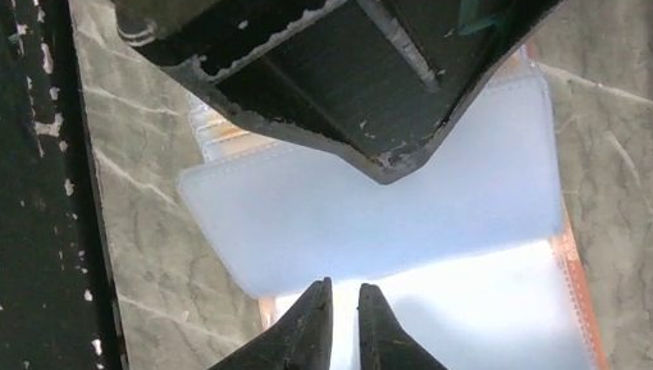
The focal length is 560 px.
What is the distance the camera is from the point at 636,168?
0.166 m

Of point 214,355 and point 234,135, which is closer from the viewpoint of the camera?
point 234,135

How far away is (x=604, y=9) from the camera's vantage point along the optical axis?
0.159m

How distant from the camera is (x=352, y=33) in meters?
0.083

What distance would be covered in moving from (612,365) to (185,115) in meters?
0.167

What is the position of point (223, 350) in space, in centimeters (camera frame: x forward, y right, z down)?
(20.4, -3.8, 6.1)

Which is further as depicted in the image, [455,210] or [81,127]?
[81,127]

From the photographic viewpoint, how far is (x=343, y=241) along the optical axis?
15.8cm

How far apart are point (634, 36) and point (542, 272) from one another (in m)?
0.074

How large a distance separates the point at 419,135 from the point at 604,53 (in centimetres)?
8.2

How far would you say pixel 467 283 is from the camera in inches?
6.62

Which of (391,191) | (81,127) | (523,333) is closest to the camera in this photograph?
(391,191)

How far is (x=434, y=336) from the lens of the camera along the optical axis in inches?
6.66

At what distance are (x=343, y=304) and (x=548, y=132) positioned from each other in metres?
0.077

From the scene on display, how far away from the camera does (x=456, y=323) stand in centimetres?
17.0

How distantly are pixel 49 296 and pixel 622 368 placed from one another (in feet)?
0.682

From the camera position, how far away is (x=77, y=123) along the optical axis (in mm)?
195

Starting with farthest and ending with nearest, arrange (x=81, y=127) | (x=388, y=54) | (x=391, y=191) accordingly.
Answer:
(x=81, y=127)
(x=391, y=191)
(x=388, y=54)

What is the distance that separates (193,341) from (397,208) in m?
0.100

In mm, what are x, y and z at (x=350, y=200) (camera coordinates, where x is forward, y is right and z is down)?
(150, 7, 4)

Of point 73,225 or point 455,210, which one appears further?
point 73,225

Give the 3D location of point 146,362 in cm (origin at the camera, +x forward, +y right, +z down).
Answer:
(21.0, -6.8, 6.7)

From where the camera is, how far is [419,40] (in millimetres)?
89
